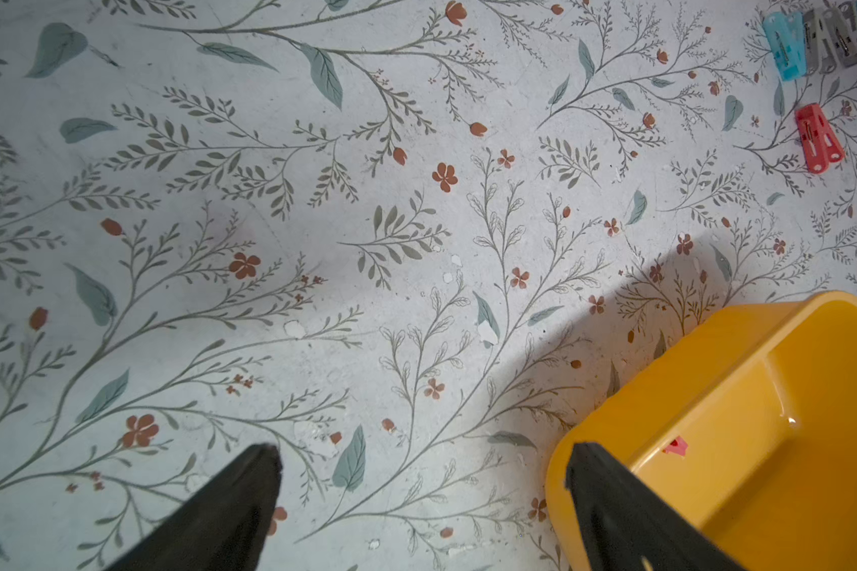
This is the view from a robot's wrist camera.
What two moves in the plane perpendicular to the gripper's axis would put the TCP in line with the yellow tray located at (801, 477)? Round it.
28 centimeters to the right / 17 centimeters down.
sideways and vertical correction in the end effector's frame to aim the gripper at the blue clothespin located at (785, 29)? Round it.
31 centimeters to the right / 13 centimeters up.
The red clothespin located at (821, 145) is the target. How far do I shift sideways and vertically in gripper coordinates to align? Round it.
35 centimeters to the right / 4 centimeters up.
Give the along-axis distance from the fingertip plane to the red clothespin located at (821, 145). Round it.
Roughly 26 centimeters.
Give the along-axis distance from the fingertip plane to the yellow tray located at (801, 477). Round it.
Roughly 10 centimeters.
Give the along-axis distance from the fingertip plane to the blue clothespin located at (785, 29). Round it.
Roughly 30 centimeters.
